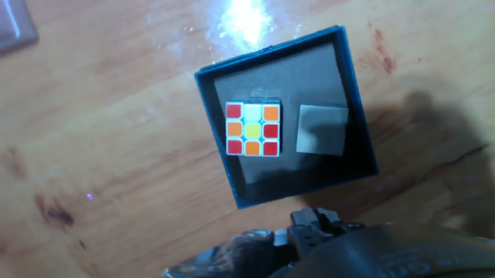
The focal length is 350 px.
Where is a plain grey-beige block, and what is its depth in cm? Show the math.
Pixel: (322, 129)
Edge pixels: (297, 127), (345, 132)
Span in the image = √((345 − 297)² + (132 − 127)²) = 48 px
Physical span ≈ 4.9 cm
Distance from the camera = focal length × physical span / span in the image = 350 × 4.9 / 48 = 35.7 cm
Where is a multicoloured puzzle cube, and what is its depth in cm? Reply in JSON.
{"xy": [253, 129], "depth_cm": 35.6}
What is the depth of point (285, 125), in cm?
41.4
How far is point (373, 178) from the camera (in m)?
0.428
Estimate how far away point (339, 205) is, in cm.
43.7
